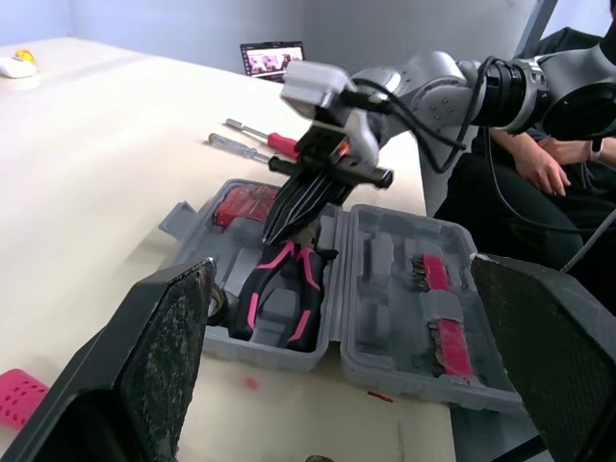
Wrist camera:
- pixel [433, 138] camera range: 30.8 centimetres
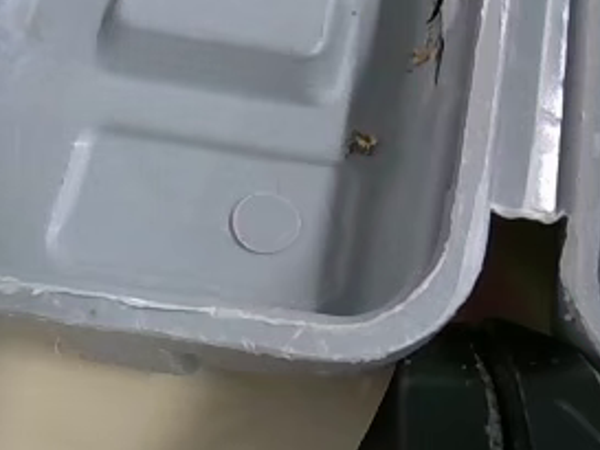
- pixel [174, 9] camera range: 10.5 centimetres
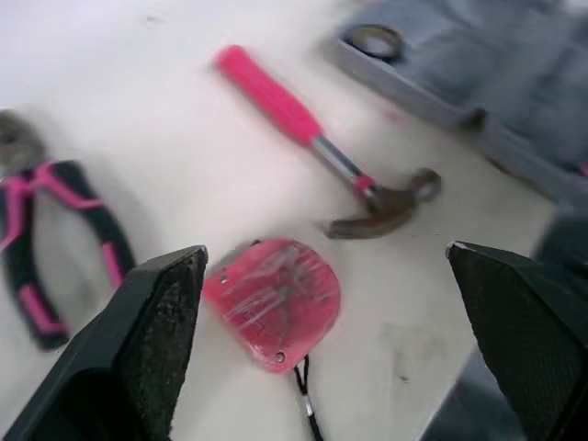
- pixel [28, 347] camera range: 15.6 centimetres
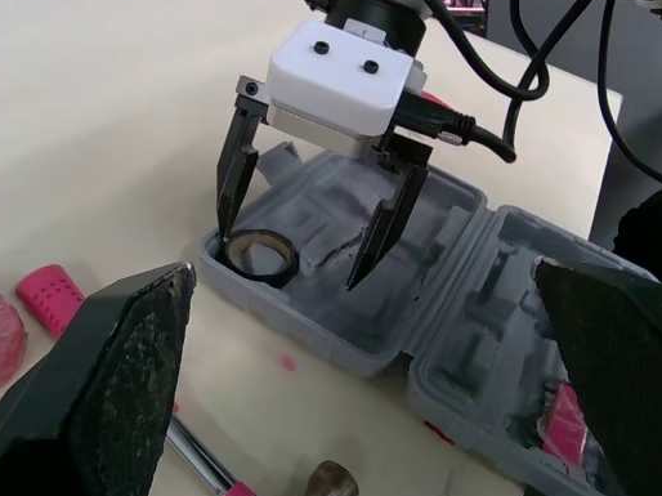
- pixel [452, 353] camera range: 25.9 centimetres
